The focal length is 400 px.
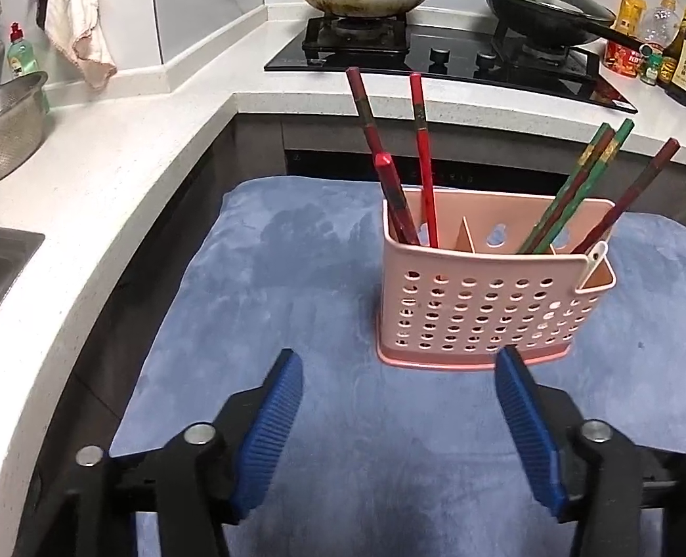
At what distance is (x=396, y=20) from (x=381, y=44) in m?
0.10

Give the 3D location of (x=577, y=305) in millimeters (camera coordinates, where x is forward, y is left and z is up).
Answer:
(280, -183, -24)

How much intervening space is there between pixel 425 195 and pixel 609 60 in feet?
3.31

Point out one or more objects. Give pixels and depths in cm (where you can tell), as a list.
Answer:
- blue mat (291, 294): 40.9 cm
- green-and-red patterned chopsticks (583, 189): 24.8 cm
- pink holder (484, 307): 28.1 cm
- white utensil handle (593, 260)

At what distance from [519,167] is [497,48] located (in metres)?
0.37

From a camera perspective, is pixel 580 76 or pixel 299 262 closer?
pixel 299 262

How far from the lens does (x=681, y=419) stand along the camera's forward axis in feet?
0.91

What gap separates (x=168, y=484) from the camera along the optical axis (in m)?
0.07

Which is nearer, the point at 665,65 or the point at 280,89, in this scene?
the point at 280,89

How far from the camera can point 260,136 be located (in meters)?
0.70

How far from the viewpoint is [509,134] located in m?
0.62

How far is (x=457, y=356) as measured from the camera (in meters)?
0.33

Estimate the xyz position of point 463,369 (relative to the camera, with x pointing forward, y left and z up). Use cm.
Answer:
(34.2, -10.5, -8.2)

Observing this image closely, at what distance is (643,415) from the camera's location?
0.951 ft

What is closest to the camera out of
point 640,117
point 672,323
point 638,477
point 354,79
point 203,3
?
point 638,477

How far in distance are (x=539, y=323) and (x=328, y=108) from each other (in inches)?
19.56

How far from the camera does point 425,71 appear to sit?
673 millimetres

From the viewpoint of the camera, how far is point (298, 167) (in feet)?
2.44
